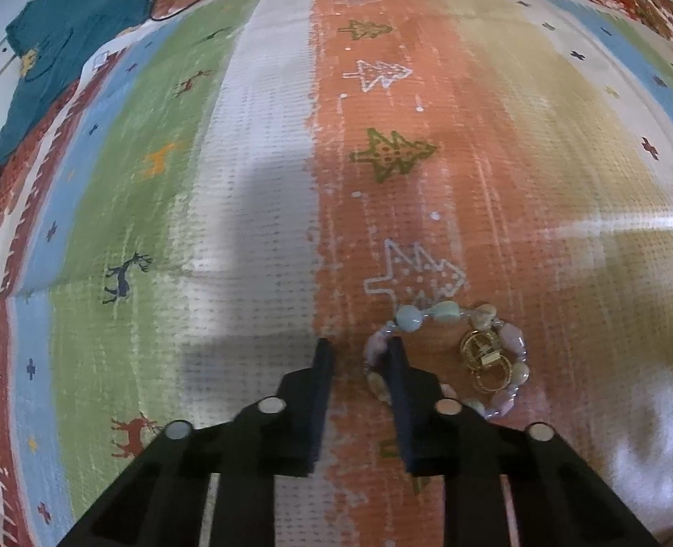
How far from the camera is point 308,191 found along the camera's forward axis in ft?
0.459

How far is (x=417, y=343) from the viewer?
4.44 inches

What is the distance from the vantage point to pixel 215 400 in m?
0.113

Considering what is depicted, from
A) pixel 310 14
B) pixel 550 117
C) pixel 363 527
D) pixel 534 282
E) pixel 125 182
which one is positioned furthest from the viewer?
pixel 310 14

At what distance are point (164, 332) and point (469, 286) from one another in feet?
0.441

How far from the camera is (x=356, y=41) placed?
18.1 cm

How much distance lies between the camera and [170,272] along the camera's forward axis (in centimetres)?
13.4

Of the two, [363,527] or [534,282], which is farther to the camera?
[534,282]

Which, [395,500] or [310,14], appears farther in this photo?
[310,14]

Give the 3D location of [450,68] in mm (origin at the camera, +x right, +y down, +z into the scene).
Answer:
(72, -136, 161)

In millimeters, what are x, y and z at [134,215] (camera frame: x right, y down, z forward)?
(-120, -34, 152)

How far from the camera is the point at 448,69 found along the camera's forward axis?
16.1 cm

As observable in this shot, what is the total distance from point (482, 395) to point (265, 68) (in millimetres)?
234

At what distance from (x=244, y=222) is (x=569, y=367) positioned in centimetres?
15.8

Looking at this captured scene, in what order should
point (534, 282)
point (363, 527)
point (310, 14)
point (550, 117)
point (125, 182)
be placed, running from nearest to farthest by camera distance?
point (363, 527) → point (534, 282) → point (550, 117) → point (125, 182) → point (310, 14)

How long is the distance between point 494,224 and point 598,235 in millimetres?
60

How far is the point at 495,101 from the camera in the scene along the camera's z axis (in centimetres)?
14.7

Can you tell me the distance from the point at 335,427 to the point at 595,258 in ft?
0.458

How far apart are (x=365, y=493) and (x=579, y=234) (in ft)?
0.485

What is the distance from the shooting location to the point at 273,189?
0.143 m

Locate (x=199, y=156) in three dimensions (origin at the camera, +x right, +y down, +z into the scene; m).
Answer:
(-0.081, -0.068, 0.159)

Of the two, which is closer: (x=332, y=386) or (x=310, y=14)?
(x=332, y=386)

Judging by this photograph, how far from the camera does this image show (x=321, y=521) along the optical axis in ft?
0.297
